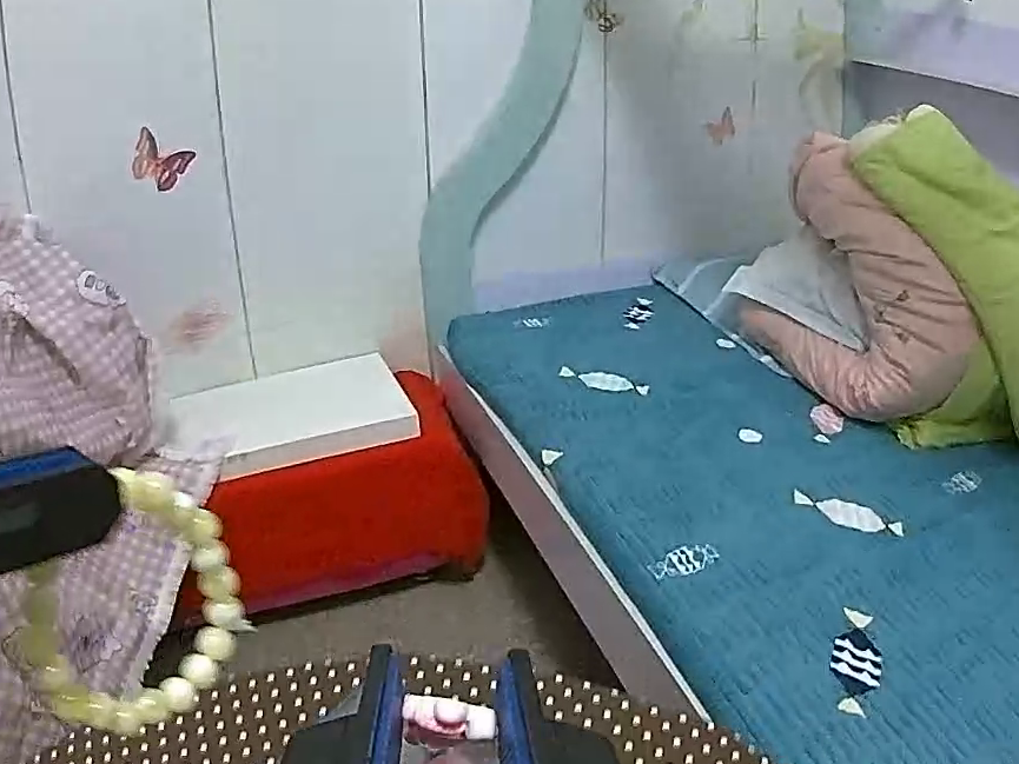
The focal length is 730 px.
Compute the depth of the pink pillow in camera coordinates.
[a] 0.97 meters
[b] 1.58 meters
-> [a]
